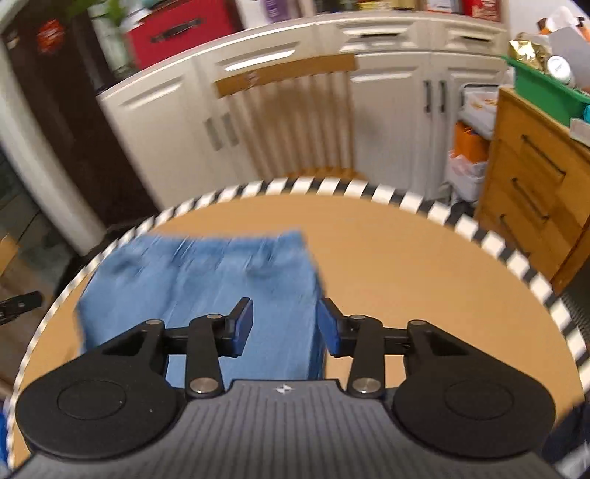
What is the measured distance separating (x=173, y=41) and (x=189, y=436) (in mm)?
1094

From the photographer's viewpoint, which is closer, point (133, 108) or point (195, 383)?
point (195, 383)

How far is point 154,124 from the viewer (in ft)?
2.952

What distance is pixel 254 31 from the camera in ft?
2.339

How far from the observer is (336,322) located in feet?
0.326

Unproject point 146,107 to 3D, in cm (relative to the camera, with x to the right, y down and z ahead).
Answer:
(-52.6, -51.6, 84.8)

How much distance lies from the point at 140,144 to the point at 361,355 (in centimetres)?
115.0

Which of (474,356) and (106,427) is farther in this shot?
(474,356)

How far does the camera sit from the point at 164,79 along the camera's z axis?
0.788m

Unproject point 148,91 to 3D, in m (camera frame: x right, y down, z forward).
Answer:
(-0.503, -0.562, 0.807)

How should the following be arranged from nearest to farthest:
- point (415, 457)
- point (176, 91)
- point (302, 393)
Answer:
1. point (415, 457)
2. point (302, 393)
3. point (176, 91)

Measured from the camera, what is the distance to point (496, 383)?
1.75 inches

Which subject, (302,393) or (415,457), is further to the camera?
(302,393)

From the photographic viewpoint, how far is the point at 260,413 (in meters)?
0.046

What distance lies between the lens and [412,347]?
0.248 ft

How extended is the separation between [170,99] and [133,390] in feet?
3.452

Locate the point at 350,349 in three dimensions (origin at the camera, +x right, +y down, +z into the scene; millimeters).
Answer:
(24, 39, 92)

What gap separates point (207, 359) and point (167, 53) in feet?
3.526

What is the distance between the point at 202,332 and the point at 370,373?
0.054 m

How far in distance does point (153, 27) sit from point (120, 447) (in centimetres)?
113.4

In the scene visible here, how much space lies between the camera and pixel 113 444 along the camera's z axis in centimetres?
3.1

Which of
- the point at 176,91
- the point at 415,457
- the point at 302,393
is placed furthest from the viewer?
the point at 176,91

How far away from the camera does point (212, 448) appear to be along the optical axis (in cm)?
3.6
